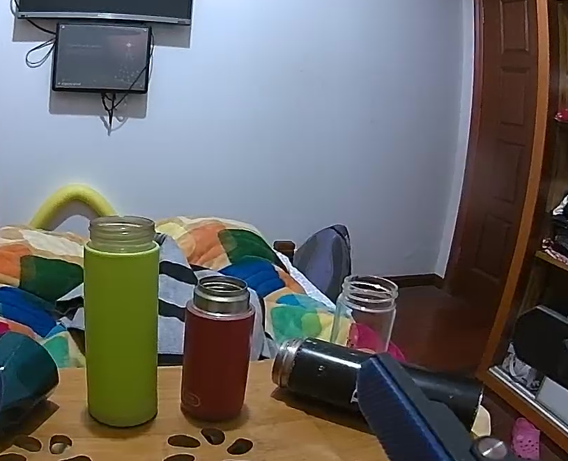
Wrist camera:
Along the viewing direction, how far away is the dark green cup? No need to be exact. 0.28 meters.
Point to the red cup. (217, 349)
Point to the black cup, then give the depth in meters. (341, 373), 0.38 meters
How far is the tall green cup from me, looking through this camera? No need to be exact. 0.31 meters.
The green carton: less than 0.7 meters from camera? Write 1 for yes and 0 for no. Not in this picture.
